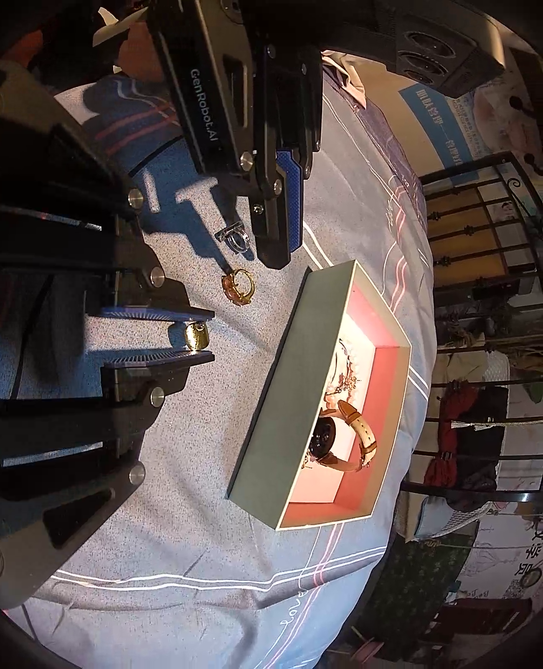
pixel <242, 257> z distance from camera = 6.7 inches
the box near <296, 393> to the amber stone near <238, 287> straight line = 3.1 inches
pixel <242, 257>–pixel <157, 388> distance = 4.7 inches
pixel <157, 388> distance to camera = 3.0 inches
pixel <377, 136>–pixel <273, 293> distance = 24.1 inches
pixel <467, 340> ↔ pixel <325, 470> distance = 48.9 inches
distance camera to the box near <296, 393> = 6.3 inches
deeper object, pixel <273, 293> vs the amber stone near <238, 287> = pixel <273, 293>
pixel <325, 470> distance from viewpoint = 8.8 inches
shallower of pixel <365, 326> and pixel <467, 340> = pixel <365, 326>
